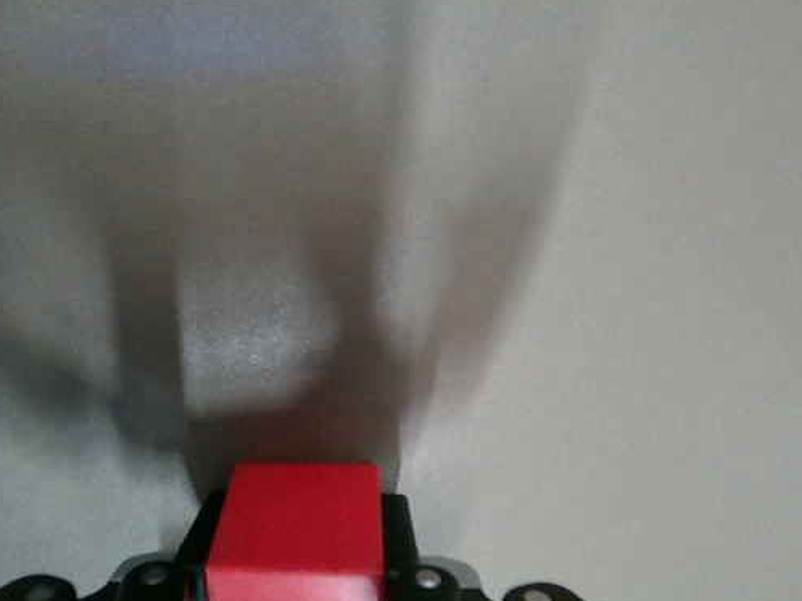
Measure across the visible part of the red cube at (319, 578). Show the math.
Real size ≈ 3.3 cm
Edges: (205, 578), (382, 578)
Size in the image = 382 − 205 = 177 px
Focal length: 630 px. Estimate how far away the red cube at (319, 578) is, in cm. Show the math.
Distance from the camera = focal length × real size / size in the image = 630 × 3.3 / 177 = 11.7 cm
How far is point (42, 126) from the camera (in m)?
0.112
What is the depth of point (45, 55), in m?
0.106
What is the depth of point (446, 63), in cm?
11.3
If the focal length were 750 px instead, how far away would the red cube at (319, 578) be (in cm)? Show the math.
Distance from the camera = focal length × real size / size in the image = 750 × 3.3 / 177 = 14.0 cm
